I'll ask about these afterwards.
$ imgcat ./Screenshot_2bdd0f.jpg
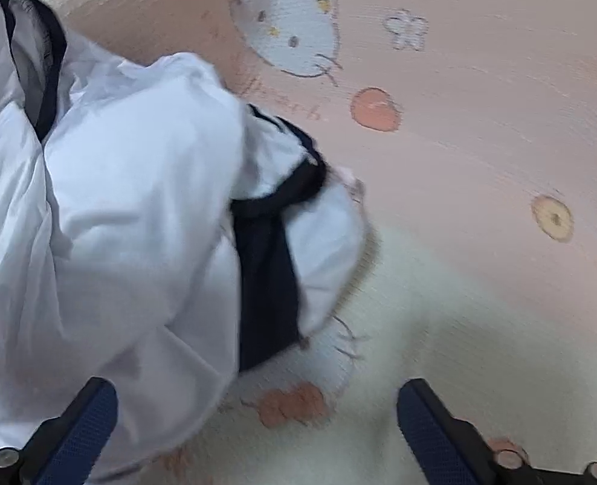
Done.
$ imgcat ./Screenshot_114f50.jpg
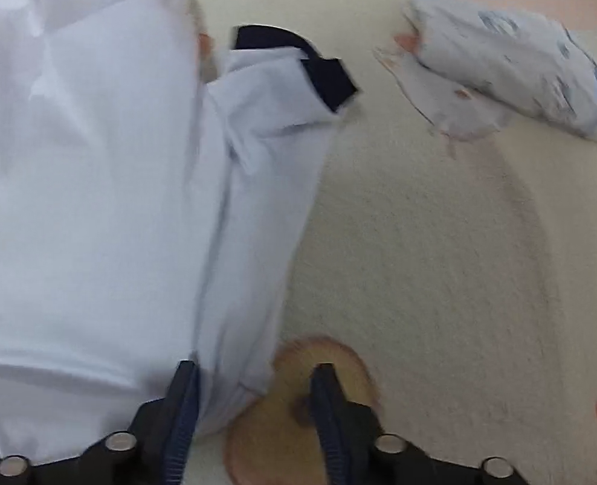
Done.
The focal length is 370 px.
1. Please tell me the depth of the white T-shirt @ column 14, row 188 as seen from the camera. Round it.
It's about 14cm away.
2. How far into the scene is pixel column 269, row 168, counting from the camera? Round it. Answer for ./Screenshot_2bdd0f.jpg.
It's about 22cm away.
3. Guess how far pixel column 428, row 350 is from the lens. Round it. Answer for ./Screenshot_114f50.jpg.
Depth: 17cm.
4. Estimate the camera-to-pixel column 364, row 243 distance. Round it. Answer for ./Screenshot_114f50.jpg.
The depth is 19cm.
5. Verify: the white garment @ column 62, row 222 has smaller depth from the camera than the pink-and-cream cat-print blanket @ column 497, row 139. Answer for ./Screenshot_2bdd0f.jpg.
yep
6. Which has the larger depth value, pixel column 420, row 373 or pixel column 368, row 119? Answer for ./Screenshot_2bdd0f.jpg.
Pixel column 368, row 119 is the farther one.
